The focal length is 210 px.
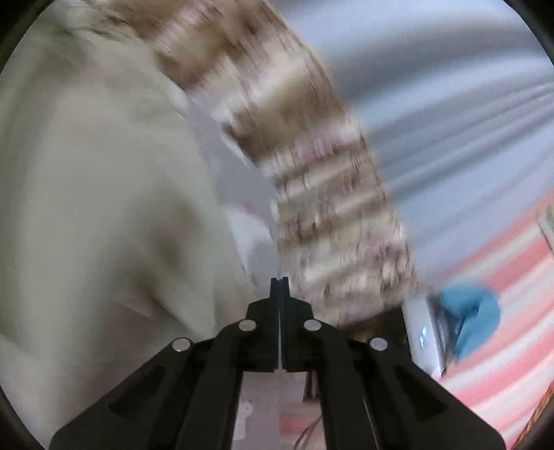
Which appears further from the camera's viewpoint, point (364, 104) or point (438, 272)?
point (438, 272)

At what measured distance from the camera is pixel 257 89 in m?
0.36

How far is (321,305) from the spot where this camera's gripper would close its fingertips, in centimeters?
63.9

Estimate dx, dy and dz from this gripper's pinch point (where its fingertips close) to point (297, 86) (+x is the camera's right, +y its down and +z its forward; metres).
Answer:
(0.037, -0.317, 0.230)

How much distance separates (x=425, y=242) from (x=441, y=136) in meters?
0.32

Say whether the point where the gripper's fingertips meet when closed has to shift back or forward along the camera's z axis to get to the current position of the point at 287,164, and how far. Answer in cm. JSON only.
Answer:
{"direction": "forward", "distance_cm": 36.8}

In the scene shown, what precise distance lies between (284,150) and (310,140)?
67 millimetres

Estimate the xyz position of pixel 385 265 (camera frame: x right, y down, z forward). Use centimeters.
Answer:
(32.7, 11.9, 58.9)

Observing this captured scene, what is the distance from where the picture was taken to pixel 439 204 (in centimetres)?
50.5

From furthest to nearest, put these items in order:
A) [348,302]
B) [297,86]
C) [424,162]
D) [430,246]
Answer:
[348,302] > [430,246] > [424,162] > [297,86]

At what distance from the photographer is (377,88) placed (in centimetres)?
38.4

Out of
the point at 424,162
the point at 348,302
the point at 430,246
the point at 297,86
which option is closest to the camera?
the point at 297,86

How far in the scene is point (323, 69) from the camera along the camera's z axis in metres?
0.33

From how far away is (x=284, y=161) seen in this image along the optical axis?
48.9 cm

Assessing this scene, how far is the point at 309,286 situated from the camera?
684mm

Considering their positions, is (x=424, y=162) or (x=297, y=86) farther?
(x=424, y=162)

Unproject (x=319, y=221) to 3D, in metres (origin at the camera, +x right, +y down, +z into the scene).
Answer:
(0.120, -0.014, 0.631)

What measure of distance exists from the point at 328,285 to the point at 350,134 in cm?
46.3

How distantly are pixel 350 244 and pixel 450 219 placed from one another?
34.1 centimetres

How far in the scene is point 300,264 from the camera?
69.5cm

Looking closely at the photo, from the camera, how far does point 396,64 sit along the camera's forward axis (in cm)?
32.0

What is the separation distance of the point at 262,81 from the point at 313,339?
440 millimetres

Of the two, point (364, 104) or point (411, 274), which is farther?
point (411, 274)

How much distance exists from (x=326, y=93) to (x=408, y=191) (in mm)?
366

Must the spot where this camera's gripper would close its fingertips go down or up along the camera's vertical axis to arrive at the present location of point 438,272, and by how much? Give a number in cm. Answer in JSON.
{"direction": "down", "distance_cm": 12.1}

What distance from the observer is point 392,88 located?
1.199 feet

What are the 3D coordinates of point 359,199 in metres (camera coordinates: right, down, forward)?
(0.229, -0.075, 0.571)
